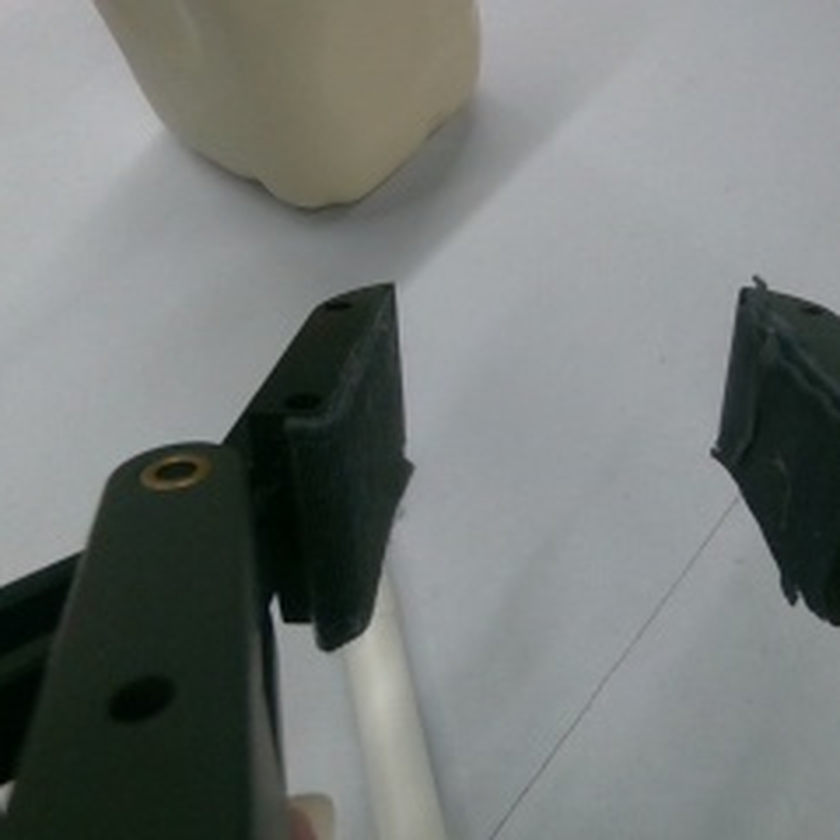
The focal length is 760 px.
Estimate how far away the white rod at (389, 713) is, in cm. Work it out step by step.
True size ≈ 1.3 cm
Edges: (357, 720), (419, 707)
Size in the image = √((419 − 357)² + (720 − 707)²) = 63 px
Distance from the camera = focal length × true size / size in the image = 760 × 1.3 / 63 = 15.7 cm
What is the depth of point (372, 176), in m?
0.212
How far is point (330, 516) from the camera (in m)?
0.086
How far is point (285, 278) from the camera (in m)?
0.212
